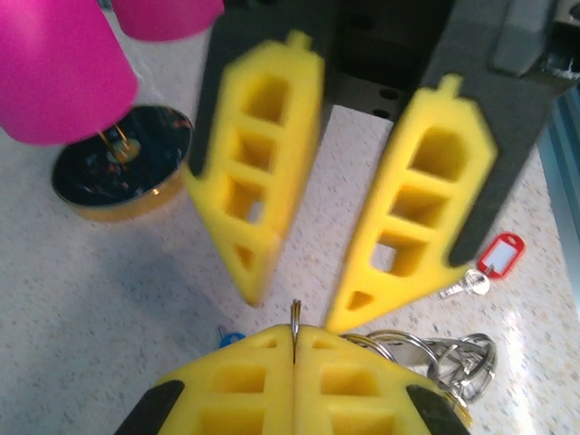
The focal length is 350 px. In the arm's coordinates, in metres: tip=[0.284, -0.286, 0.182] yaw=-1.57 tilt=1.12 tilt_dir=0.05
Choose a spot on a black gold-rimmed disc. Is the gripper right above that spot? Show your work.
Black gold-rimmed disc: pixel (105, 188)
Where the gripper would land: (324, 426)
Error right in the picture ≈ -0.203 m
Error up in the picture ≈ 0.199 m
Picture right, in the arm's axes = (cos(yaw), sin(yaw)) = (cos(-1.57), sin(-1.57)) = (0.001, -1.000)
Picture up, in the arm's axes = (-sin(yaw), cos(yaw)) = (1.000, 0.001)
Move = error right × picture right + error up × picture up = -0.203 × (0.001, -1.000) + 0.199 × (1.000, 0.001) = (0.199, 0.203) m
New position = tip + move = (0.284, -0.286) + (0.199, 0.203) = (0.483, -0.083) m
Distance to move = √(0.199² + 0.203²) = 0.284 m
Lined up (within 0.02 m)? 0.284 ≥ 0.02, so no
